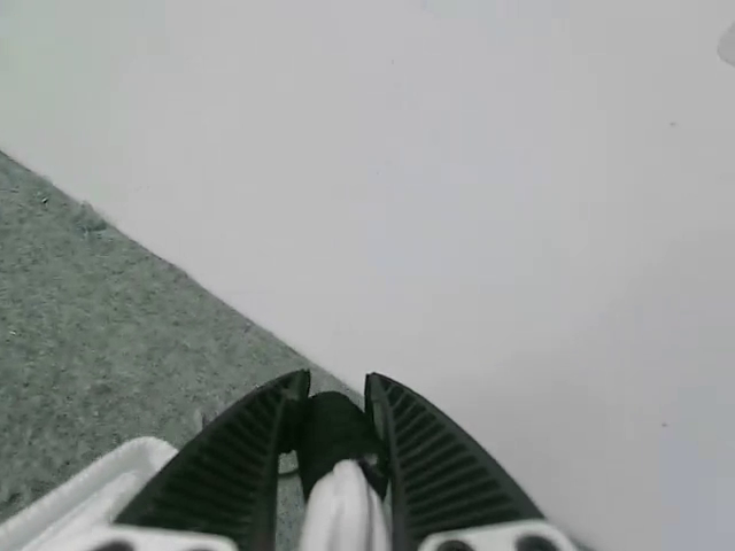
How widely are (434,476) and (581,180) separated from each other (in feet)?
0.983

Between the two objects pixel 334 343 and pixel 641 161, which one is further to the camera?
pixel 334 343

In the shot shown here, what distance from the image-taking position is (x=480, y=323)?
1.296 ft

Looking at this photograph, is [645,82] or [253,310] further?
[253,310]

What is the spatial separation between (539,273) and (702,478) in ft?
0.625

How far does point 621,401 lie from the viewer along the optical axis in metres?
0.375

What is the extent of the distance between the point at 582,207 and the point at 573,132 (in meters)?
0.049

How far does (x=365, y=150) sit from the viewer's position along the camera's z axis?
0.390m

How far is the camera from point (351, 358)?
45.6 cm

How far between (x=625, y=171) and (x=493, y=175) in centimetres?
8.3

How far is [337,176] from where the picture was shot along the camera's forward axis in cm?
40.5

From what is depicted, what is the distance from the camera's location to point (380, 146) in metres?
0.385

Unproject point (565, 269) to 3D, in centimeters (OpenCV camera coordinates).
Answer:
(13.2, -0.5, 36.3)

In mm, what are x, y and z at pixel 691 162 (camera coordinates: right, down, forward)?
(193, -70, 319)

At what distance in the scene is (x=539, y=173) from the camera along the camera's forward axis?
1.154 feet

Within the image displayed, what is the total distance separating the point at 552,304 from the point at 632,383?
0.258 feet

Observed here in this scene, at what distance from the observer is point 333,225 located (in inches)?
16.54

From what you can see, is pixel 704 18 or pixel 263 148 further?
pixel 263 148

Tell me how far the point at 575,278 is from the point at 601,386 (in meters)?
0.083

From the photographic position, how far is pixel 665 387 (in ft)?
1.187

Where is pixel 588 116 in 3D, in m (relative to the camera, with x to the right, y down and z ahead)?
(0.135, -0.102, 0.331)
